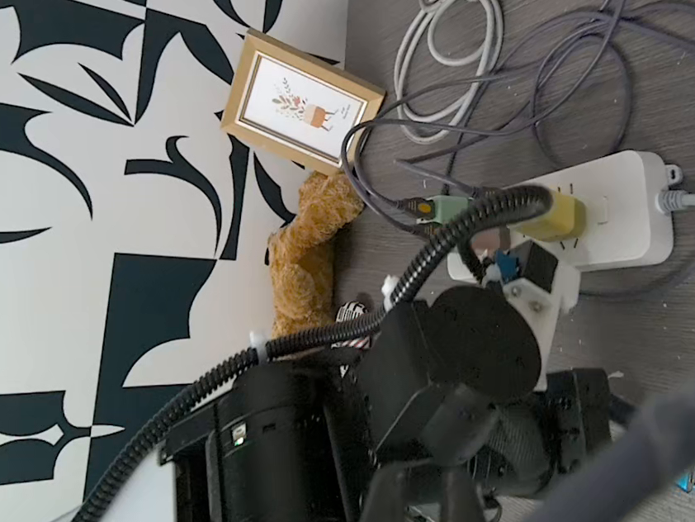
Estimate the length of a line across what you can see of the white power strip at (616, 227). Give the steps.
True size ≈ 7.5 cm
Endpoints: (596, 160), (628, 266)
Apparent size = √((628 - 596)² + (266 - 160)²) = 111 px
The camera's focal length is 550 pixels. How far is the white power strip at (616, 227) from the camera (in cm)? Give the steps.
Distance from the camera = focal length × true size / apparent size = 550 × 7.5 / 111 = 37.2 cm
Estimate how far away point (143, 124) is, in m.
0.770
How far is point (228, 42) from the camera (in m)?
0.847
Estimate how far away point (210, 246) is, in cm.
80.6
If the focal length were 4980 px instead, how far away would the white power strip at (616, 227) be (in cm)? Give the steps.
Distance from the camera = focal length × true size / apparent size = 4980 × 7.5 / 111 = 336.5 cm
